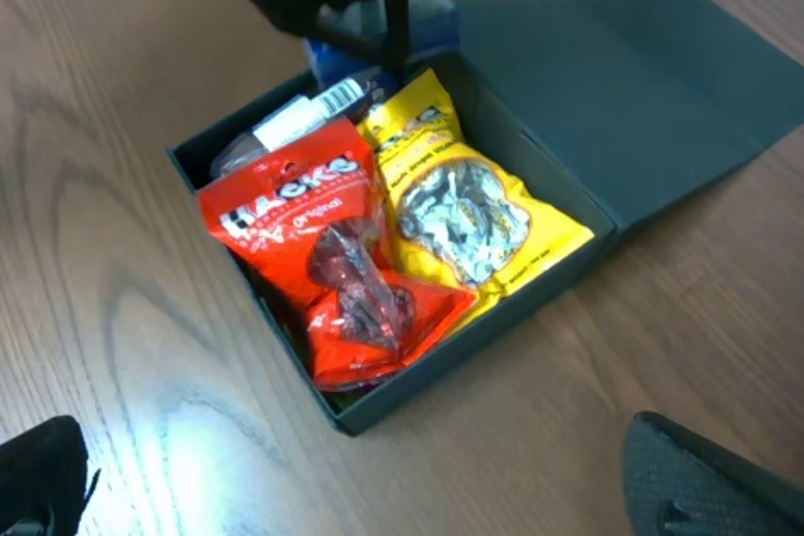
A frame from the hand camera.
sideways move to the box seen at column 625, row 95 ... Right 0.187 m
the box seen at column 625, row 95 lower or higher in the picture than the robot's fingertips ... Higher
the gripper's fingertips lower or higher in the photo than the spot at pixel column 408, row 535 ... Higher
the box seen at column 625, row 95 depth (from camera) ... 0.372 m
